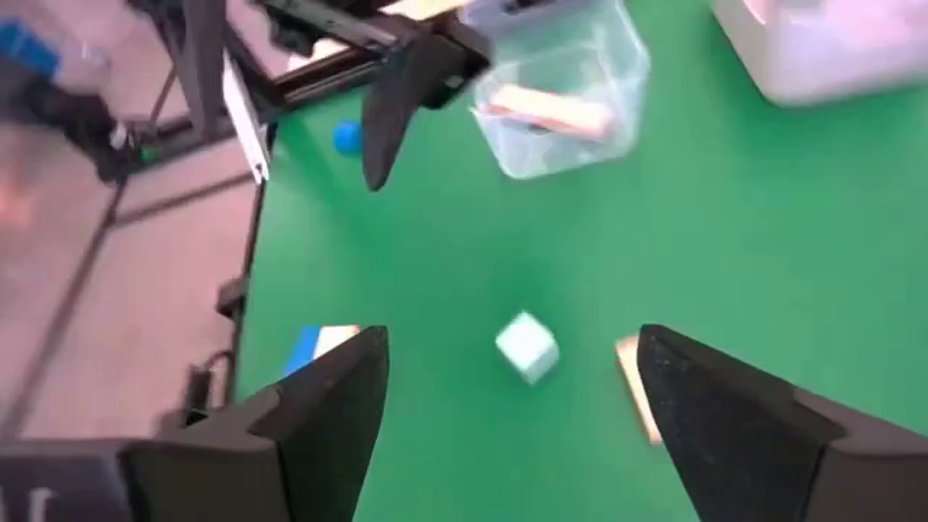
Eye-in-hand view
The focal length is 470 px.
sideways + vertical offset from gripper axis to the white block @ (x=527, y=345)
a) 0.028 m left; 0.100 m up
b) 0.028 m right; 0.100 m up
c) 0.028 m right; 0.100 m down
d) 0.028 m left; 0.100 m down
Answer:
c
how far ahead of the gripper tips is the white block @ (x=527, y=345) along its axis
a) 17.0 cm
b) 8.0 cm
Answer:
a
